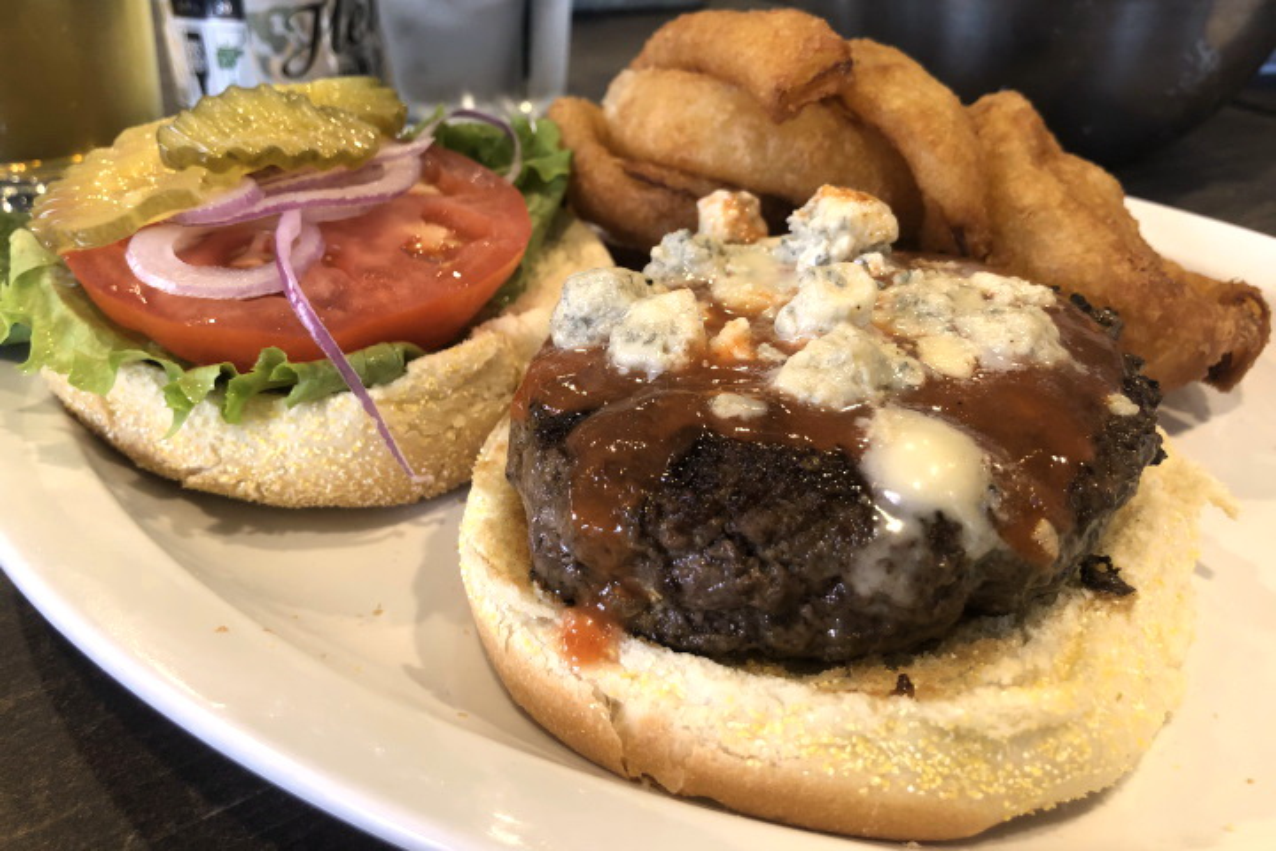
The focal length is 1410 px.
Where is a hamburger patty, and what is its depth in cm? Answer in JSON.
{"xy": [821, 444], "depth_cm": 20.9}
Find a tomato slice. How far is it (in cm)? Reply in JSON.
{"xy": [353, 273], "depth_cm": 28.2}
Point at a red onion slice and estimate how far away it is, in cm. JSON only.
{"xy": [321, 334], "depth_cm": 26.6}
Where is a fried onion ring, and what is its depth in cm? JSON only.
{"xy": [752, 140], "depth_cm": 31.7}
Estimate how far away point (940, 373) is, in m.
0.223
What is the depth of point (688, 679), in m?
0.210
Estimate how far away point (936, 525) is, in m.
0.201
